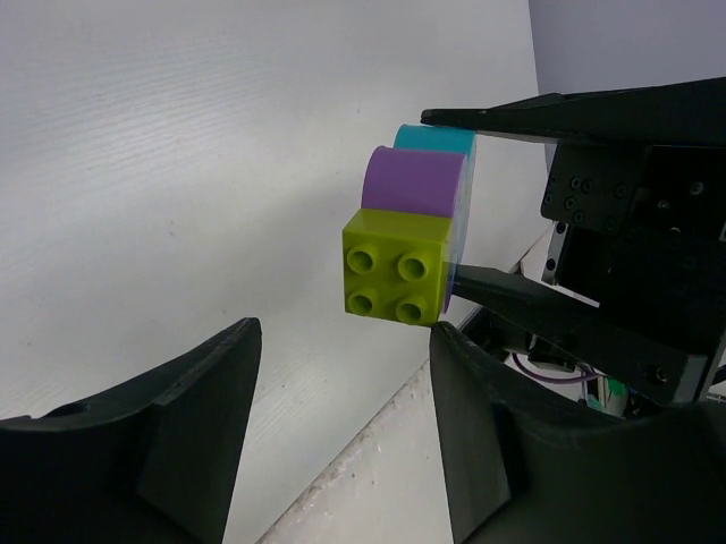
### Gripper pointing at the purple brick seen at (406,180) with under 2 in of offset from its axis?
Yes.

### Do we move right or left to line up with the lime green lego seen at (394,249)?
Easy: right.

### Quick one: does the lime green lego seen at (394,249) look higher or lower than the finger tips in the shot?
In the shot, the lime green lego seen at (394,249) appears higher than the finger tips.

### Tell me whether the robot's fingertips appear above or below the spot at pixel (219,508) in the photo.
The robot's fingertips appear above the spot at pixel (219,508) in the photo.

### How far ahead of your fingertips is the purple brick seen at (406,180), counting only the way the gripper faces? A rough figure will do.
0.04 m more.

